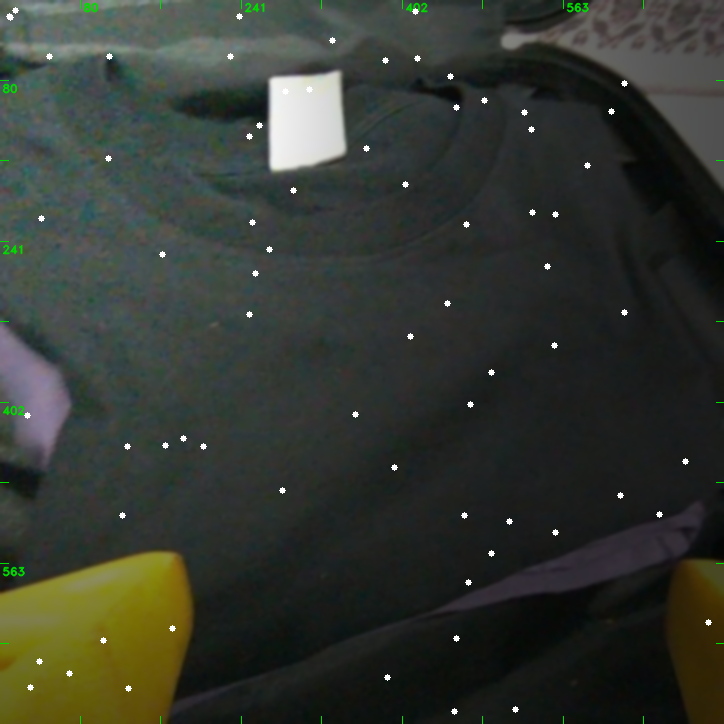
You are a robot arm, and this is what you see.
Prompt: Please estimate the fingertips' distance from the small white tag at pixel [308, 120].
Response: About 22.2 centimeters

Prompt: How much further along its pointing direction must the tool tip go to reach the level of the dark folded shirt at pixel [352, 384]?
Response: About 12.0 centimeters

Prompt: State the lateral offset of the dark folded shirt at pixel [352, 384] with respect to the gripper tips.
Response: Left by 2.6 centimeters

